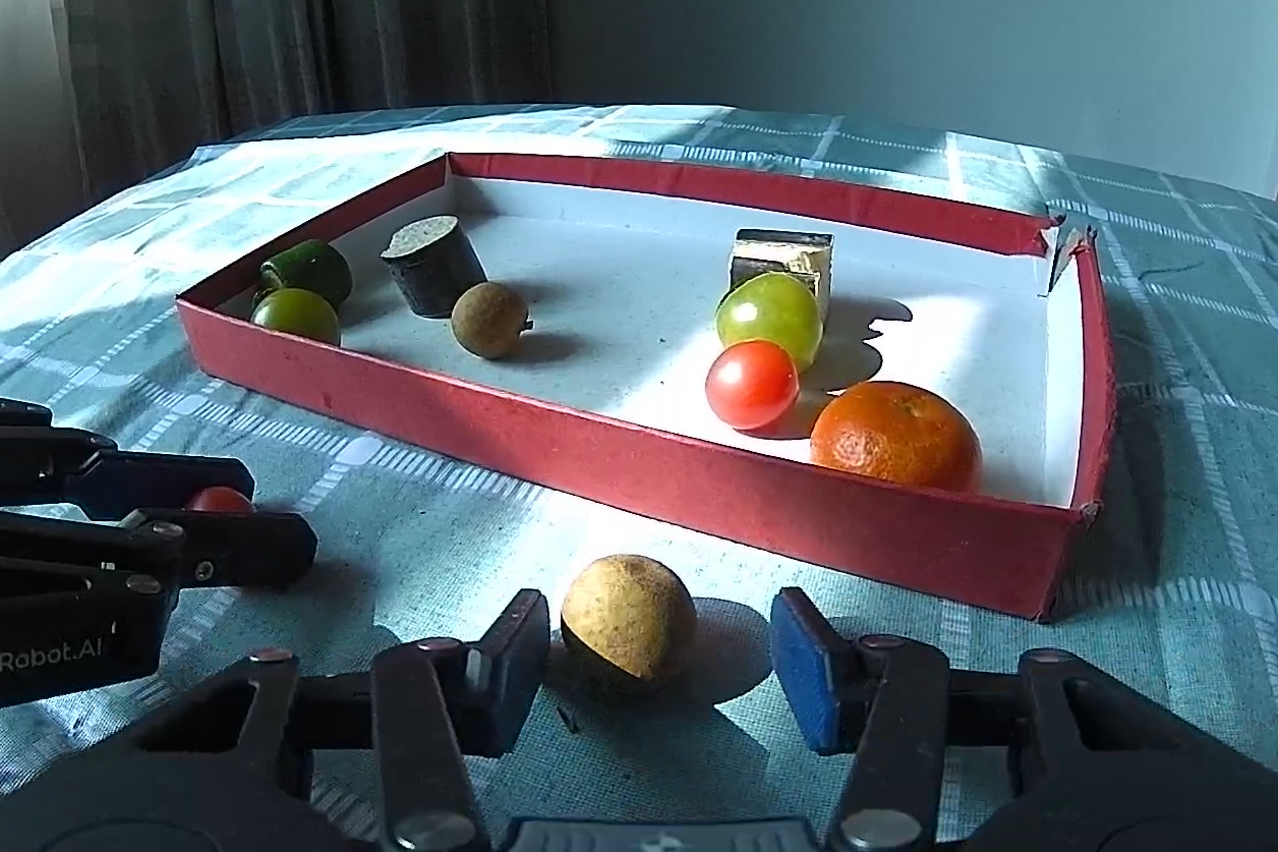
To be placed on the tan longan at (630, 625), does the orange mandarin have to go down or up in the frame?
Down.
If the gripper picked up the tan longan at (630, 625), would it bring it closer to the camera or farther from the camera to place it at the brown longan at (490, 320)?
Farther.
If the orange mandarin is the reference, is the brown longan at (490, 320) farther from the camera or closer?
Farther.
Relative to the brown longan at (490, 320), is the red tray at (770, 506) on the left or the right in the image?
Right.
